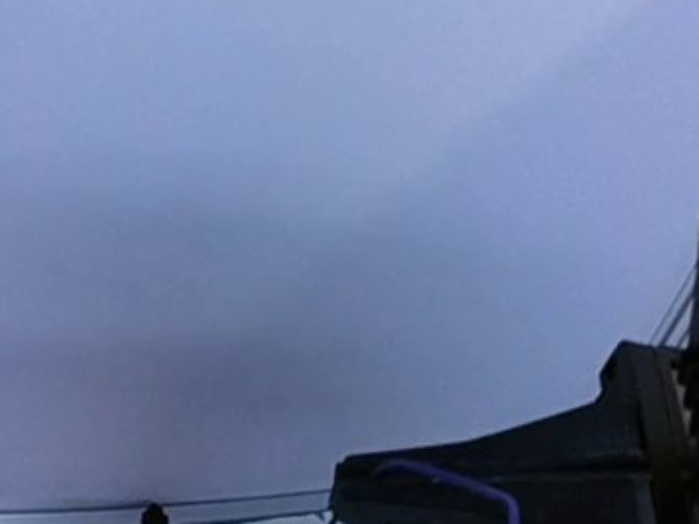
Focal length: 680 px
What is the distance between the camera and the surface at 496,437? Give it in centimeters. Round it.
The camera is 17cm from the surface at 496,437.

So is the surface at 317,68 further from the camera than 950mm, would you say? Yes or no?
no

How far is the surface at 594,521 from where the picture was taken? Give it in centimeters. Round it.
It's roughly 14cm from the lens.

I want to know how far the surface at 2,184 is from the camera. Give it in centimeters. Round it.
Around 35cm.

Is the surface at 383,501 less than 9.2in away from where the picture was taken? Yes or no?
yes

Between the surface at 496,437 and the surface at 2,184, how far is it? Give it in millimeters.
316mm

